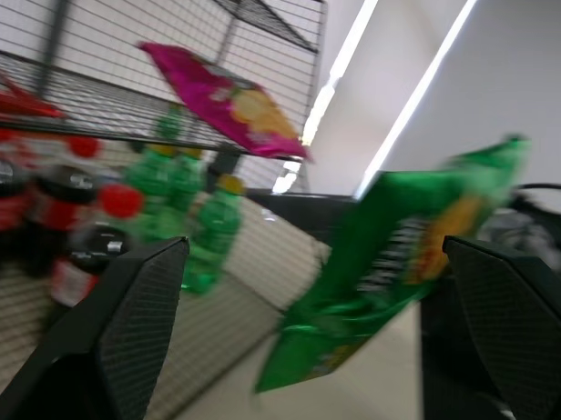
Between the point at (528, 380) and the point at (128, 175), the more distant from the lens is the point at (128, 175).
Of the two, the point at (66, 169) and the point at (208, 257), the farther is the point at (208, 257).
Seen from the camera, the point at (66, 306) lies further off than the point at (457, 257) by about 18.0 cm.
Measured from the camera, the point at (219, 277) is 52.5 cm away.
